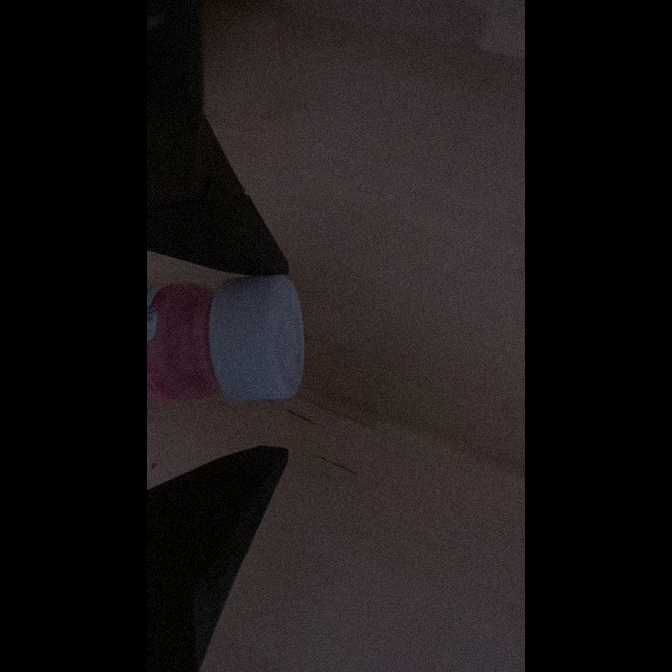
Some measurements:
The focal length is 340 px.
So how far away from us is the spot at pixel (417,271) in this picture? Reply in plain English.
About 4.8 inches.

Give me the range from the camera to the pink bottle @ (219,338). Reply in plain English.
About 3.4 inches from the camera.

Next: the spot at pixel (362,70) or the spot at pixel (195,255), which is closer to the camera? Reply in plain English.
It looks like the spot at pixel (195,255) is nearer.

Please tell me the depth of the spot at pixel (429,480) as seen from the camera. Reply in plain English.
Close to 4.6 inches.

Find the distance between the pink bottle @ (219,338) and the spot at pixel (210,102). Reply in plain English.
The distance is about 4.4 inches.

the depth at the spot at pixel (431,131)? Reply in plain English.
Roughly 5.0 inches from the viewpoint.

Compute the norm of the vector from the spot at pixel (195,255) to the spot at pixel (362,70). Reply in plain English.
That's roughly 4.2 inches.

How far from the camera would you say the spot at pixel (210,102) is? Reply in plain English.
Its depth is about 5.5 inches.

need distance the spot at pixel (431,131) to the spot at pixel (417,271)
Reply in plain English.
Roughly 2.1 inches.

